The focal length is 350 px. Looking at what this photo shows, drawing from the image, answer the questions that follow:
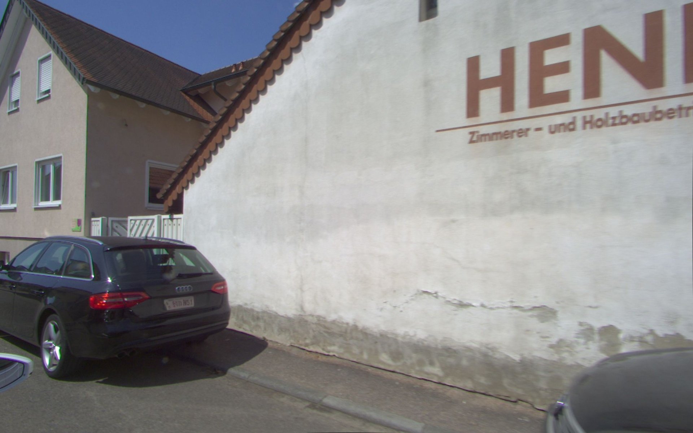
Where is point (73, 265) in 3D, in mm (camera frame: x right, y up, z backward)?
(-3099, -457, -4012)

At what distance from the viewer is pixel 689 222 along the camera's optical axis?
2.60 m

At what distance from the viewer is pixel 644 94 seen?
2.79 m

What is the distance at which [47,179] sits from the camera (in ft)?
36.5

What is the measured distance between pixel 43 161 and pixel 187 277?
10.4 m

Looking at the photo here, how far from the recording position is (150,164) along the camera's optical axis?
1083cm

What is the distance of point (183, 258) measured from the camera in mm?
5223

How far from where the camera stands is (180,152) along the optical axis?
11.6m

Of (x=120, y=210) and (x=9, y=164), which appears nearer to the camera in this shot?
(x=120, y=210)

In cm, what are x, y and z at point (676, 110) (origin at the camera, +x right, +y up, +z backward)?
(247, 81, -266)

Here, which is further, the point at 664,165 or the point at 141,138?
the point at 141,138

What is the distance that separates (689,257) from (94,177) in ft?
38.2

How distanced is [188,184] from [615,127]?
5.99 m

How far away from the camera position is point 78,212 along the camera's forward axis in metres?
9.53

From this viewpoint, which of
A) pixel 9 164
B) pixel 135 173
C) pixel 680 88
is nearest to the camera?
pixel 680 88

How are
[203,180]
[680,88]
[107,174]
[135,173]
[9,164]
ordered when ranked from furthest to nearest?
[9,164]
[135,173]
[107,174]
[203,180]
[680,88]

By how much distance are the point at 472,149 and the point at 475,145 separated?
0.04 m

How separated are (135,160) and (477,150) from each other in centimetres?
1026

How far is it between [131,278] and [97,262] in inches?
32.3

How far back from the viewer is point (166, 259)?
4868 millimetres

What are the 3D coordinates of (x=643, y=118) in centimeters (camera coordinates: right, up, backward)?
(231, 78, -276)

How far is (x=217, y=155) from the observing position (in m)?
5.78

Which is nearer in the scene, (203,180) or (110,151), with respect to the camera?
(203,180)
